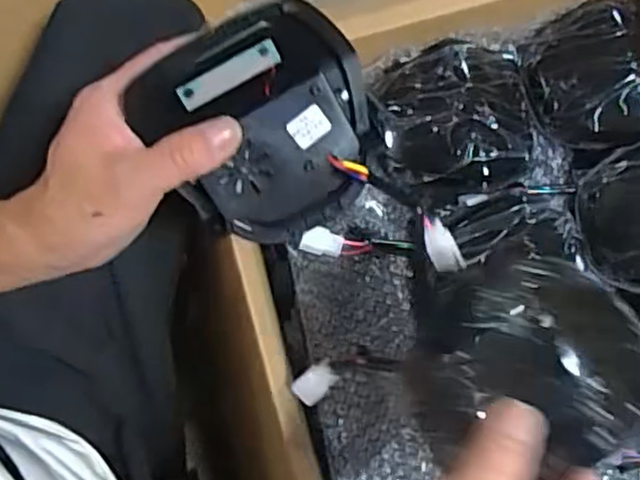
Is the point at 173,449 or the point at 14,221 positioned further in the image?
the point at 173,449

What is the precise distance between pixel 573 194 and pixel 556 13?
0.153 metres

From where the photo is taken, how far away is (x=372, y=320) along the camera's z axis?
0.509m

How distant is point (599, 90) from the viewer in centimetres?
53.4

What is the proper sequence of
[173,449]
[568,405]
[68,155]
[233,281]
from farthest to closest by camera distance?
1. [173,449]
2. [233,281]
3. [68,155]
4. [568,405]

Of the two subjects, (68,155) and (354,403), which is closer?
(68,155)

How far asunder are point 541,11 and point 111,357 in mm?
440

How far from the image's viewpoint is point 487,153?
51.5 cm

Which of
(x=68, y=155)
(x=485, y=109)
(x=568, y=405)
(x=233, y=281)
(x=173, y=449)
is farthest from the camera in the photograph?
(x=173, y=449)

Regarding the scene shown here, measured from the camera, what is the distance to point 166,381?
1.968ft

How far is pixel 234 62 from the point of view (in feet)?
1.168

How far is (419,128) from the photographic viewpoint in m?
0.528

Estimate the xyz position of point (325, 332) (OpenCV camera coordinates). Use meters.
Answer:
(0.004, 0.069, 0.514)

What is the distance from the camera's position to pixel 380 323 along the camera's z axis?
50.8cm

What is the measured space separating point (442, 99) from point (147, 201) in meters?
0.261

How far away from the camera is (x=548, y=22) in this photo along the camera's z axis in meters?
0.568

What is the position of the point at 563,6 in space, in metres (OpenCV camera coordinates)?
(0.199, -0.191, 0.558)

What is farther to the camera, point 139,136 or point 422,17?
point 422,17

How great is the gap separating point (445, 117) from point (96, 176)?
27.4cm

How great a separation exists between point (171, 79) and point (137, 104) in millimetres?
22

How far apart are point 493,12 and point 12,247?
1.275 ft

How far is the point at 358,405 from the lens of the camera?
488 millimetres

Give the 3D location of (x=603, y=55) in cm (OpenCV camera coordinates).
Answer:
(22.5, -14.6, 53.9)
